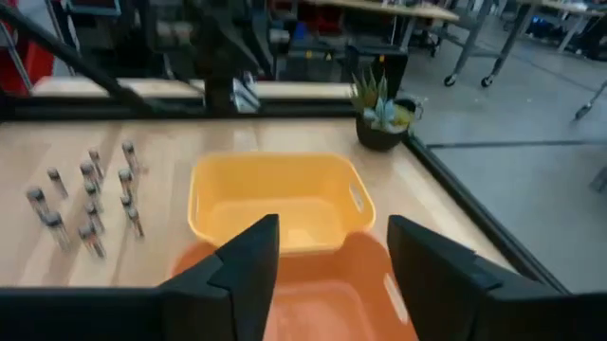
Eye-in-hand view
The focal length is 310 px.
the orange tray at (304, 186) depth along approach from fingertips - 31 centimetres
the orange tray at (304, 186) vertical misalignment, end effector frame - 12 centimetres down
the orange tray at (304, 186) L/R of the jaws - Left
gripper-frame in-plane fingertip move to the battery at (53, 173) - 32 centimetres left / 8 centimetres down
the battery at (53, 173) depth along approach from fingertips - 25 centimetres
